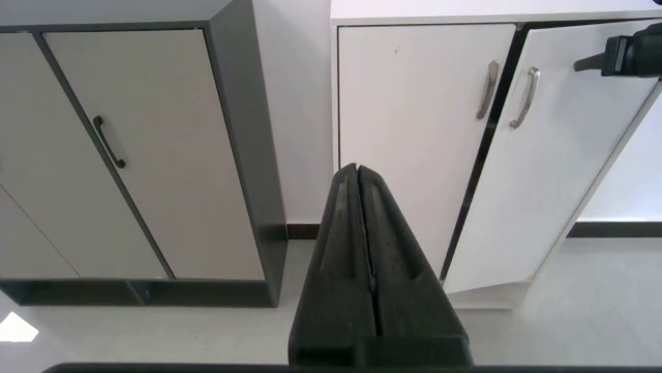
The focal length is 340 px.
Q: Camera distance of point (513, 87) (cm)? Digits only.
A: 58.3
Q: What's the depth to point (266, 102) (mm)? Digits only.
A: 948
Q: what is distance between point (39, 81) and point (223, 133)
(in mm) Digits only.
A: 326
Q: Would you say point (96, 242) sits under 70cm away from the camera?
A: No
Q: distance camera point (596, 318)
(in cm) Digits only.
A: 105.4
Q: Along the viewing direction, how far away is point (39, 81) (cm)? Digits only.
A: 60.4
